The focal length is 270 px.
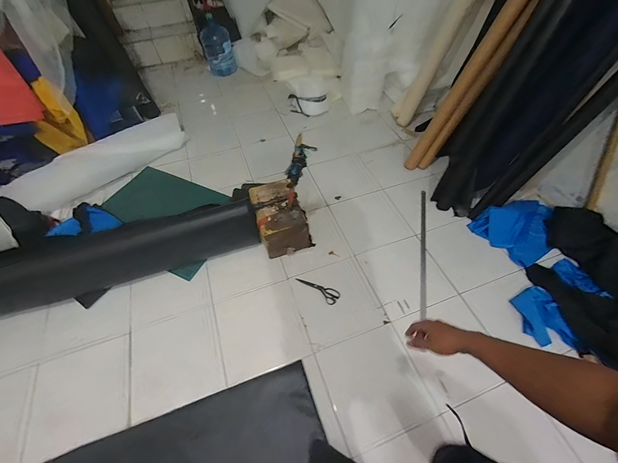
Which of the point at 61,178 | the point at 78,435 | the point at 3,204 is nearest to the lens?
the point at 78,435

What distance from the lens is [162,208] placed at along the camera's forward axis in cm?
183.4

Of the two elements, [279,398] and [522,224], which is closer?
[279,398]

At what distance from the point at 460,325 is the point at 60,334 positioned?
1.959 metres

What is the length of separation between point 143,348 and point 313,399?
840 millimetres

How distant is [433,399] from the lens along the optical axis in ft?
3.758

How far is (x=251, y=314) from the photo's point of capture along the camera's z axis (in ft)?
4.345

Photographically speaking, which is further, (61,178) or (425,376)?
(61,178)

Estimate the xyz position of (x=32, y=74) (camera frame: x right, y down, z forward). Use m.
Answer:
(-1.691, -0.958, 1.678)

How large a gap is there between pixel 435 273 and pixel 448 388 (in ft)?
1.819

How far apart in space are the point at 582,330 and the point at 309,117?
208.6 centimetres

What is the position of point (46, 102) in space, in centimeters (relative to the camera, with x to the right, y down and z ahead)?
(-169.3, -83.6, 177.0)

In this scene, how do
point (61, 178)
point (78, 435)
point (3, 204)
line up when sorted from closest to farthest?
point (78, 435)
point (3, 204)
point (61, 178)

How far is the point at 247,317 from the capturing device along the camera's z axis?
132.7 cm

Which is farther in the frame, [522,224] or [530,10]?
[522,224]

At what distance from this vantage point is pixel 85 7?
162.4 centimetres

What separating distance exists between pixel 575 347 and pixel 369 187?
4.320ft

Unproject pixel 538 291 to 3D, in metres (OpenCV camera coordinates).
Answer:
(1.177, 0.307, 1.409)

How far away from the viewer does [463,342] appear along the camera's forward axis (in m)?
0.517

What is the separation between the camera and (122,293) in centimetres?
142.1

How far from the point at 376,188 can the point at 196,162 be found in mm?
1310

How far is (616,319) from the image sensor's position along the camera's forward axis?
1.279 meters

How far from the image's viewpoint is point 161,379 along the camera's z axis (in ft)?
4.075
